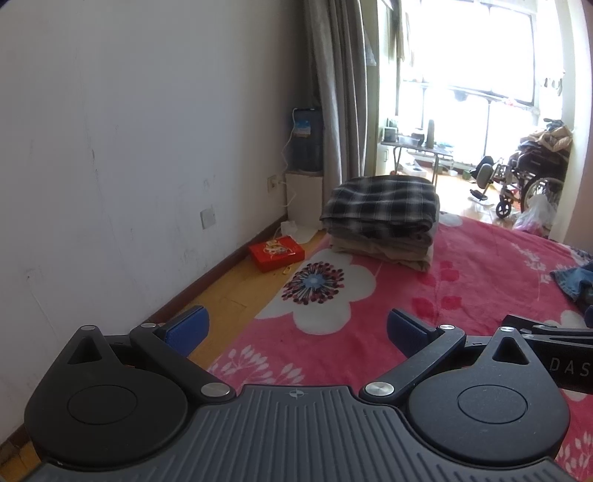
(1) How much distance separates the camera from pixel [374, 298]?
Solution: about 18.3 inches
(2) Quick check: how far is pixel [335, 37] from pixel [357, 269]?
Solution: about 54.5 inches
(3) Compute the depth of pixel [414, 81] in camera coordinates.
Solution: about 98.3 inches
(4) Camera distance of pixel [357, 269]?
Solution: about 21.1 inches
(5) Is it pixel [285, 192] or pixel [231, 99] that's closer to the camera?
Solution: pixel [231, 99]
